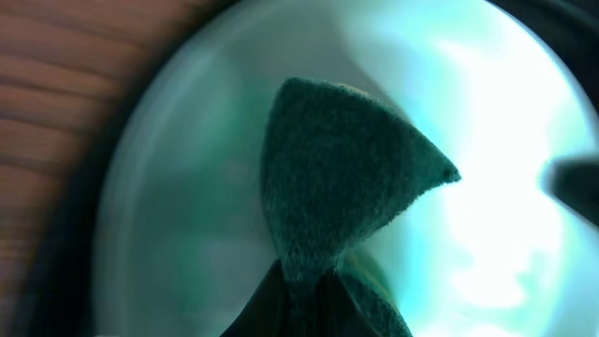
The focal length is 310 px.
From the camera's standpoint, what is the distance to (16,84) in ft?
0.309

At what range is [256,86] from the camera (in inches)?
4.43

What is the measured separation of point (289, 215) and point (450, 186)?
78mm

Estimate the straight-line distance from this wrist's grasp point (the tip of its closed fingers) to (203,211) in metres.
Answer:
0.041

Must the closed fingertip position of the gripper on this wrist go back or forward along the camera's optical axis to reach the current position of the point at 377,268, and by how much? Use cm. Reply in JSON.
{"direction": "forward", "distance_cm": 2.2}

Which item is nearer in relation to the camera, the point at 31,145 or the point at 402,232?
the point at 31,145

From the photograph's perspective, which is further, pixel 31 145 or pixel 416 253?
pixel 416 253

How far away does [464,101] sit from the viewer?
0.426ft

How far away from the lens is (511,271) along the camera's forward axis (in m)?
0.132

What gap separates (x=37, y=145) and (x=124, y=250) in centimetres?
4.3

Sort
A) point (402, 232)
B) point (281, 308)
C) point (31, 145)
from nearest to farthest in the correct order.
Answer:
1. point (281, 308)
2. point (31, 145)
3. point (402, 232)

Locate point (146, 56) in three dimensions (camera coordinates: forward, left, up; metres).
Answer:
(0.104, 0.054, 0.039)

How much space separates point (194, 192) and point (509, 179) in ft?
0.436

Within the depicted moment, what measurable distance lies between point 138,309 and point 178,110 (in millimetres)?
69

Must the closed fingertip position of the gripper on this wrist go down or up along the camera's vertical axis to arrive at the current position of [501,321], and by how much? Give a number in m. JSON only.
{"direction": "down", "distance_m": 0.032}

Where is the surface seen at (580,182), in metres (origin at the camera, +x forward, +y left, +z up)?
(0.133, -0.123, -0.006)

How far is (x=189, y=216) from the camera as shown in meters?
0.107

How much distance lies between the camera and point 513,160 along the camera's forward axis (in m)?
0.134

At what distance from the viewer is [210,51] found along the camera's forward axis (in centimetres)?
10.8

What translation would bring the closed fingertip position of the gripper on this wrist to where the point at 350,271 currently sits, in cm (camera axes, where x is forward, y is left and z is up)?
(1.6, -1.9, -0.4)

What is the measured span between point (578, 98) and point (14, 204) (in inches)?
9.15

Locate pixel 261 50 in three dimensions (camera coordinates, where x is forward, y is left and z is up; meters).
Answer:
(0.112, 0.015, 0.044)

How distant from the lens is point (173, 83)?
0.106 metres

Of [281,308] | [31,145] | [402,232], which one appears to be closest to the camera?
[281,308]

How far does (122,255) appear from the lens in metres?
0.101

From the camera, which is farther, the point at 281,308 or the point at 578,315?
the point at 578,315

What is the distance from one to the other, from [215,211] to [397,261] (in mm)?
72
